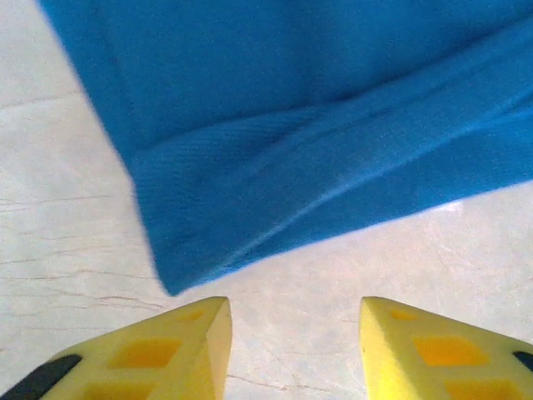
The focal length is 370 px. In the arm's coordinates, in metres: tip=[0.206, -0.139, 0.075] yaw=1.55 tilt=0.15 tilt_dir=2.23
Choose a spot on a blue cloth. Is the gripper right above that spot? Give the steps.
Blue cloth: at (288, 100)
Spot straight below the gripper: (278, 221)
Gap right in the image ≈ 0.005 m
Gap up in the image ≈ 0.045 m
Image right, in the arm's axes = (cos(yaw), sin(yaw)) = (cos(1.55), sin(1.55)) = (0.021, 1.000)
Image up, in the arm's axes = (-sin(yaw), cos(yaw)) = (-1.000, 0.021)
Move = gap right × image right + gap up × image up = 0.005 × (0.021, 1.000) + 0.045 × (-1.000, 0.021) = (-0.045, 0.006) m
Goal = tip + move = (0.206, -0.139) + (-0.045, 0.006) = (0.161, -0.133) m
Length of the move = √((-0.045)² + 0.006²) = 0.045 m
Lined up (within 0.02 m)? 0.045 ≥ 0.02, so no
